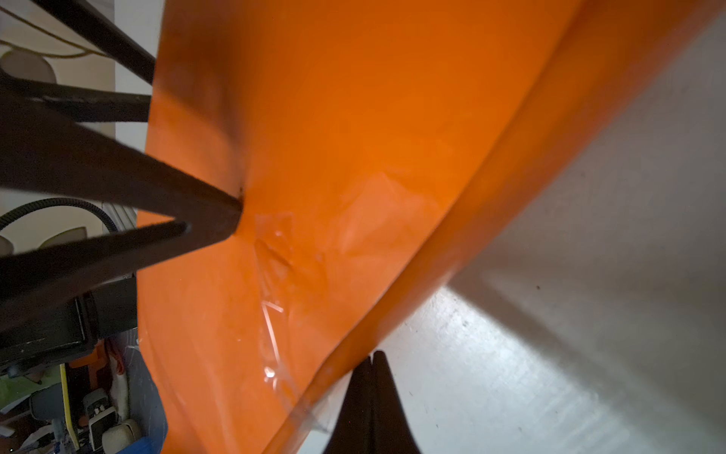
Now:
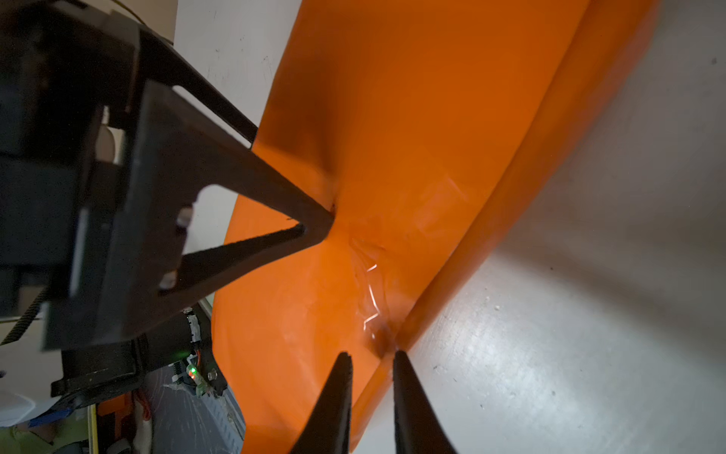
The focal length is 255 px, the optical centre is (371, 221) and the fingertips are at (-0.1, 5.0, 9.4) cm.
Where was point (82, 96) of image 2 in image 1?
out of view
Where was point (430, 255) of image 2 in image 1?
[349, 294]
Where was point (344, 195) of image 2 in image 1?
[253, 178]
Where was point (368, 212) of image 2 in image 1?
[279, 208]
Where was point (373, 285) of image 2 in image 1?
[274, 323]
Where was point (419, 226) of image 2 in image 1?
[339, 244]
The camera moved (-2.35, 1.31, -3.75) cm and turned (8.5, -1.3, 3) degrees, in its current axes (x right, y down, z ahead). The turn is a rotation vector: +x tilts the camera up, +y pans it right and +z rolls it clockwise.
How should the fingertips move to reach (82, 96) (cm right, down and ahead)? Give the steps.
In image 1: out of view, so can't triangulate
Depth ≈ 7.8 cm
Right of the camera ≈ -8.9 cm
Down from the camera ≈ -3.6 cm
From the fingertips = (right, down, depth) - fingertips = (-8.9, -3.6, 7.8) - (-0.1, 5.0, 9.4) = (-8.8, -8.6, -1.6) cm
Would the fingertips close on that exact spot? no
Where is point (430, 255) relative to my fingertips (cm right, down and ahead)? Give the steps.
In image 1: (349, 294)
Lens distortion: small
With the camera's turn undone = (349, 294) rotated by (-8.5, 1.3, -3) degrees = (359, 338)
Shift in y = 338 - 255 = 83 px
Pixels from centre = 338 - 221 = 117 px
Depth = (focal length × move down - pixels from centre × move ahead) / shift = (255 × 1.31 - 117 × (-3.75)) / 83 = (334.05 - (-438.75)) / 83 = 772.8 / 83 = 9.3 cm
Right of the camera = (x - centre x) × depth / focal length = (430 - 371) × 9.3 / 255 = 2.2 cm
Down from the camera = (y - centre y) × depth / focal length = (255 - 221) × 9.3 / 255 = 1.2 cm
From the fingertips = (right, down, depth) - fingertips = (2.2, 1.2, 9.3) - (-0.1, 5.0, 9.4) = (2.3, -3.8, -0.1) cm
Would the fingertips close on that exact spot? no
